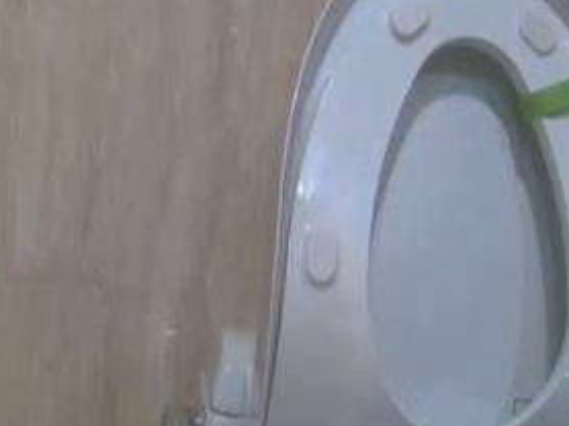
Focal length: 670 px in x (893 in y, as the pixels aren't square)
What's the depth to the point at x=482, y=37?
A. 74 cm
B. 140 cm
Answer: A
Is the point at x=539, y=230 more remote from the camera than the point at x=144, y=416?
A. Yes
B. No
Answer: B
Tell me the distance between the camera and the point at x=402, y=62.
A. 375 cm
B. 72 cm
C. 217 cm
D. 125 cm
Answer: B
Looking at this photo, what's the depth of the point at x=17, y=269?
A. 94 cm
B. 41 cm
C. 62 cm
Answer: A
camera to the point at x=15, y=373 distance pls
A. 51 cm
B. 95 cm
Answer: B
Give me the range from the camera to the point at x=54, y=179.
A. 95 cm
B. 45 cm
Answer: A
